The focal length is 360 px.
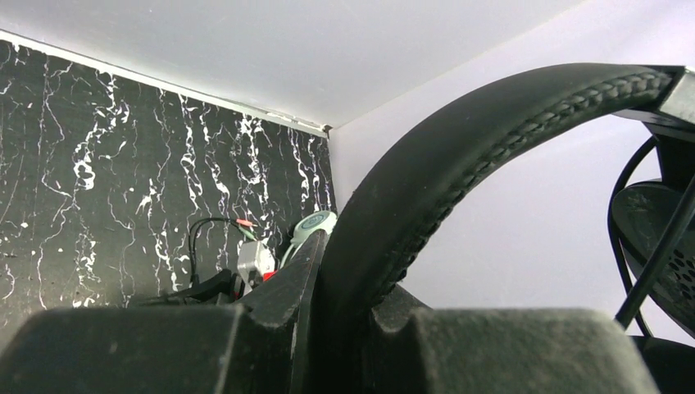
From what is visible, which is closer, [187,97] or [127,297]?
[127,297]

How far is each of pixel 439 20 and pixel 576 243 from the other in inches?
17.80

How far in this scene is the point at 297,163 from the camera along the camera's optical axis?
2.744 ft

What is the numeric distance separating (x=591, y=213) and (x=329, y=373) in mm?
651

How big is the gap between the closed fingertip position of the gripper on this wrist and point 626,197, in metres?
0.130

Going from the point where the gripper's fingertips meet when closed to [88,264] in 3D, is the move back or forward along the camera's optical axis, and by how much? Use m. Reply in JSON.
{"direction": "forward", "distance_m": 0.323}

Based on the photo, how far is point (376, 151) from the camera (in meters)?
0.883

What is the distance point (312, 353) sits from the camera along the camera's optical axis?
0.084 metres

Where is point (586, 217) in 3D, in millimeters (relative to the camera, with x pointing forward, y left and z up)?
(585, -410, -29)

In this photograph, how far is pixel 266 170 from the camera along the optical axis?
75.7cm

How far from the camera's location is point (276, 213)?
29.29 inches

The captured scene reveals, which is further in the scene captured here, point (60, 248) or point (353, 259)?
point (60, 248)

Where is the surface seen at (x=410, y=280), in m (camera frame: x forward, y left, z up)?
(0.784, -0.153, -0.176)

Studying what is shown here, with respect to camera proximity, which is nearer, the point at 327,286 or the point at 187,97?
the point at 327,286

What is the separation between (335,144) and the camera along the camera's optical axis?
96.8 centimetres

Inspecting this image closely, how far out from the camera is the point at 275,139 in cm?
80.2

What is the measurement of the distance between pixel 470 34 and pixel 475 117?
69.3 cm

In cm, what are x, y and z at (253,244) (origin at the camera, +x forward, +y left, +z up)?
(41.1, 10.2, -5.1)

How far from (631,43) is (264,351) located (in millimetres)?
754

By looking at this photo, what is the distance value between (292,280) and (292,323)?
0.104ft

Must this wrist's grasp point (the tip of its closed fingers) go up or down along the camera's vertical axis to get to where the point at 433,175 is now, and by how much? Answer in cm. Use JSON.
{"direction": "up", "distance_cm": 2.3}

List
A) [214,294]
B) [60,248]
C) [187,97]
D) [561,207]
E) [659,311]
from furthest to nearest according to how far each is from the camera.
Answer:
[187,97] → [561,207] → [659,311] → [60,248] → [214,294]

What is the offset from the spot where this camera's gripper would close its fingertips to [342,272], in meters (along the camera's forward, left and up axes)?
(-0.066, -0.003, 0.001)

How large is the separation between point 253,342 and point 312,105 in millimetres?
839

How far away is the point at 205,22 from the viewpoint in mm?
550

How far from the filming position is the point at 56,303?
437 millimetres

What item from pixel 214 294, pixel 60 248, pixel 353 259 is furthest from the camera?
pixel 60 248
